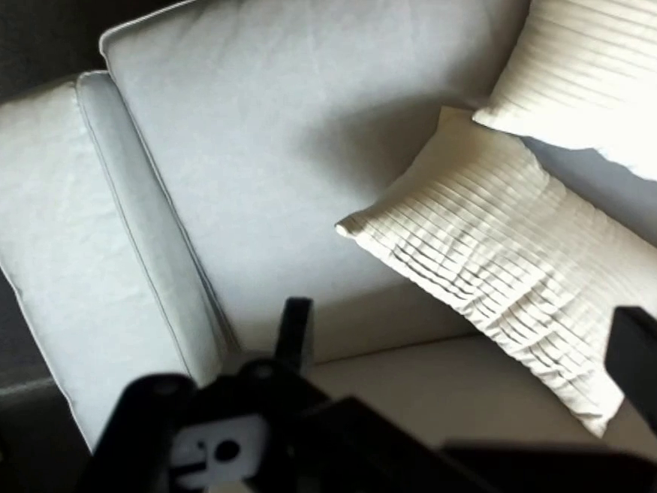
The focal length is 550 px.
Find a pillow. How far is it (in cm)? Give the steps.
Pixel: (478, 226)
Endpoints: (474, 323), (575, 194)
Size in the image = sqrt((575 - 474)^2 + (323 - 194)^2) = 164 px
Real size: about 21.5 cm
Distance from the camera = focal length * real size / size in the image = 550 * 21.5 / 164 = 72.1 cm
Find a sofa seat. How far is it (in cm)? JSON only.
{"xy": [458, 393], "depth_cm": 77.3}
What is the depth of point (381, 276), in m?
0.872
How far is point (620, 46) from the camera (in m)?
0.612
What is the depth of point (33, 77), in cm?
132.5
